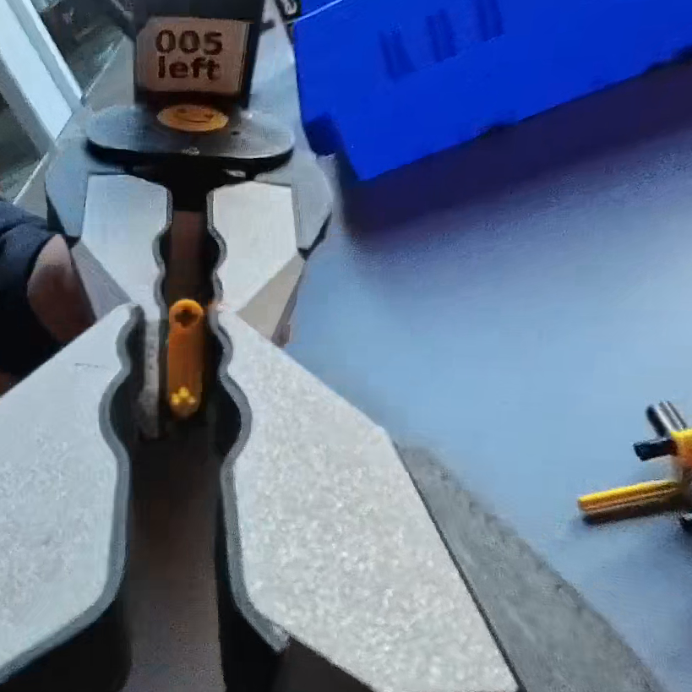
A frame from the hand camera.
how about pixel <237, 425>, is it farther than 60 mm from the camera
Yes.
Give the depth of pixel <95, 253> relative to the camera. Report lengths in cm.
17.2 cm.
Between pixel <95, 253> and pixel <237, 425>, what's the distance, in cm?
9.5 cm.
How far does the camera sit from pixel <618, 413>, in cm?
23.9 cm.
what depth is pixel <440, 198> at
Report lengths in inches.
15.1 in.
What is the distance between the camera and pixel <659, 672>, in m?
0.176 m.
